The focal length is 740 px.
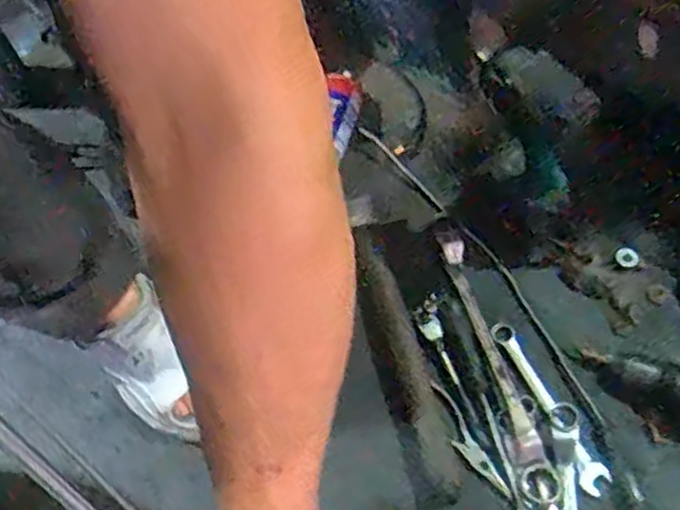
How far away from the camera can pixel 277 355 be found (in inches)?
12.23

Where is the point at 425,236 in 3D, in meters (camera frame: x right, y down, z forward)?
(0.109, -0.024, 0.943)

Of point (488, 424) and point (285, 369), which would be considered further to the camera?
point (488, 424)

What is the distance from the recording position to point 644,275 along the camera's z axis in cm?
90.5

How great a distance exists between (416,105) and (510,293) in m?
0.297

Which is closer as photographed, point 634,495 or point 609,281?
point 634,495

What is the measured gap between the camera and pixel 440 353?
0.875m

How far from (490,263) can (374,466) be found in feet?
0.963

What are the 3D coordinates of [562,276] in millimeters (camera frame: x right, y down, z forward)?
(280, 28, 925)

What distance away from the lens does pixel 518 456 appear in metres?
0.799

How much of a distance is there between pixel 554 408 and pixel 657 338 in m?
0.149

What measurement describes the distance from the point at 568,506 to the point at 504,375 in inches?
6.01

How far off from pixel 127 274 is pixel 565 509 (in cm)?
53.7

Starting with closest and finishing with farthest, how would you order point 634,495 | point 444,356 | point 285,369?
point 285,369 → point 634,495 → point 444,356

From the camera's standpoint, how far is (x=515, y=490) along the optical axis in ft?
2.590

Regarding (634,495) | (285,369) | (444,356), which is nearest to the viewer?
(285,369)

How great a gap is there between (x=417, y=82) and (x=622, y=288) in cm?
38.2

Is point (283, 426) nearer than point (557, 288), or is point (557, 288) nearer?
point (283, 426)

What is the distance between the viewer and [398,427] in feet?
2.803

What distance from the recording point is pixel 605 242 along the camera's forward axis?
0.913 m

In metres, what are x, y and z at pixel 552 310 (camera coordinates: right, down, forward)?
(0.262, 0.068, 0.906)

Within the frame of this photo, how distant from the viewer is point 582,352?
0.877 meters

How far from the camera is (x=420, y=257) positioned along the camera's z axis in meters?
0.939
